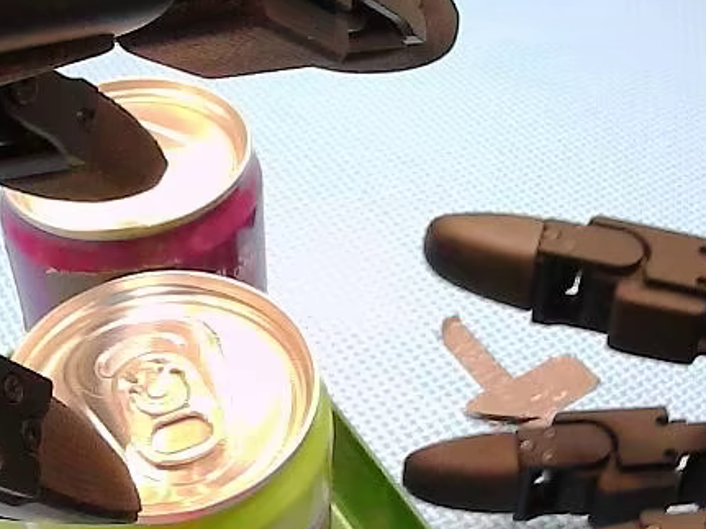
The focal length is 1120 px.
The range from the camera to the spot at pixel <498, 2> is 57.2 cm.
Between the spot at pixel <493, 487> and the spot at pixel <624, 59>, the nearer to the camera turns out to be the spot at pixel <493, 487>.
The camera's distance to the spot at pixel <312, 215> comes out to 44.5 cm.
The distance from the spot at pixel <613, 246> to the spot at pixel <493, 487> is 6.9 cm.
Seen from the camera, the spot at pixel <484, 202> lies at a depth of 45.2 cm.
